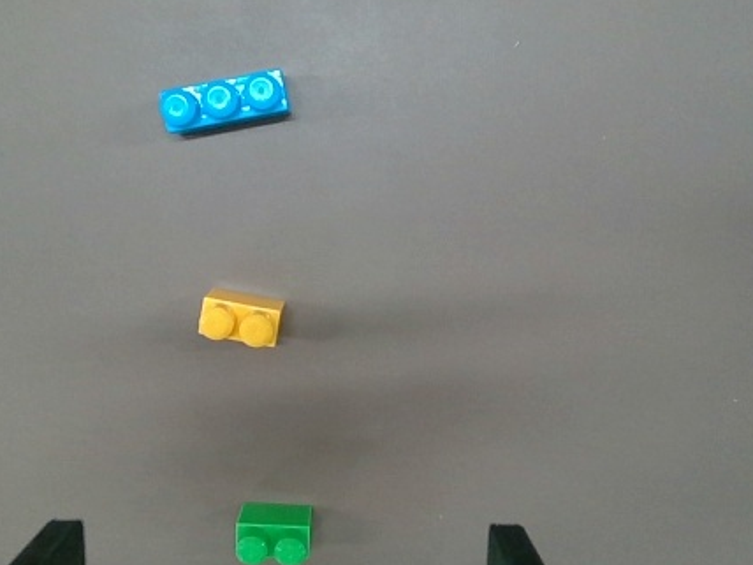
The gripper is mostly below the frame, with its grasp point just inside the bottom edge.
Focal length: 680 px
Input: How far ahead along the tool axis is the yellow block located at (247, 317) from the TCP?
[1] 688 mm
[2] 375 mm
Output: [2] 375 mm
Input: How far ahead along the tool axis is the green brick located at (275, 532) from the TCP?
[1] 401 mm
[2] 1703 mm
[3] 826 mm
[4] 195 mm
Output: [1] 401 mm
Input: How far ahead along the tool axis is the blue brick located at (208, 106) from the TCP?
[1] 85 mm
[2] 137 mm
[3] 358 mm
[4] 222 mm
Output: [3] 358 mm
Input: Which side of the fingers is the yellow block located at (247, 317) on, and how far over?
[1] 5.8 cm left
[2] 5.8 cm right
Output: [1] 5.8 cm left
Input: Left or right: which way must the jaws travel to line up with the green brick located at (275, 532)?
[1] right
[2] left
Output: [2] left
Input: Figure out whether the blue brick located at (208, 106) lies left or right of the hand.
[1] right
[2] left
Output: [2] left
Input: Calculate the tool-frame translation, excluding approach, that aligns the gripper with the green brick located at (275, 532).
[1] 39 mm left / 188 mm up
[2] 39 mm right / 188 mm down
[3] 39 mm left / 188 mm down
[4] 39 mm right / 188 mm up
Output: [3] 39 mm left / 188 mm down
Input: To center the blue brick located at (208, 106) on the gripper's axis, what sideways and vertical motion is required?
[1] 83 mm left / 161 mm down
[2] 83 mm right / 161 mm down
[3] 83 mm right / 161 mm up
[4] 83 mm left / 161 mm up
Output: [4] 83 mm left / 161 mm up
